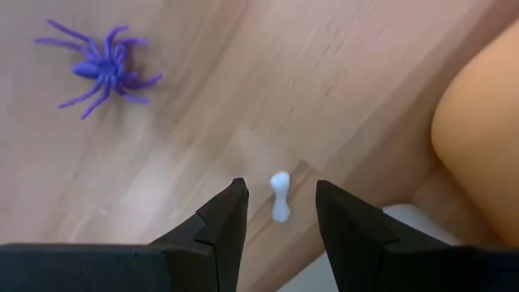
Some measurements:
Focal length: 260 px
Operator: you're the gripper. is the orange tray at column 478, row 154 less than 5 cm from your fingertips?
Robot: no
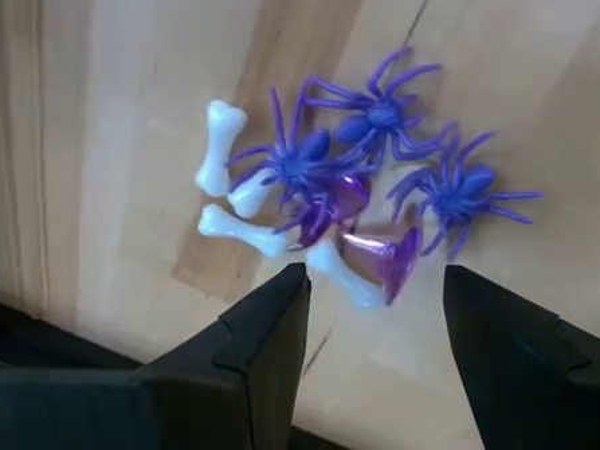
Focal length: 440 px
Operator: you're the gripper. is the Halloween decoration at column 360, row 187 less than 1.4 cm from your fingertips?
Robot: no
